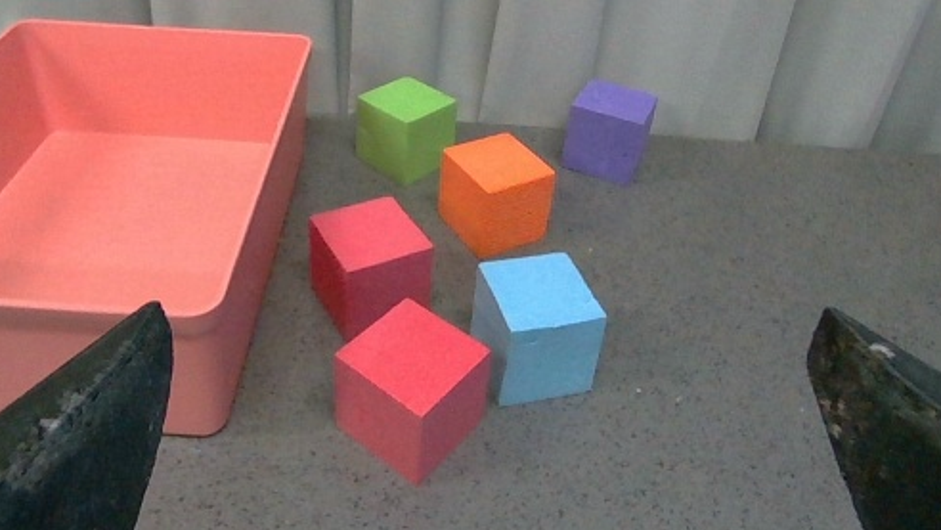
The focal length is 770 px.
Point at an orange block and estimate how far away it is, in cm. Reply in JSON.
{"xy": [498, 190], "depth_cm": 53.0}
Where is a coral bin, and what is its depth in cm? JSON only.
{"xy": [98, 171], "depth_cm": 62.1}
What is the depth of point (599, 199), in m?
0.633
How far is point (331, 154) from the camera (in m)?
0.670
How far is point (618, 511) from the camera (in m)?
0.395
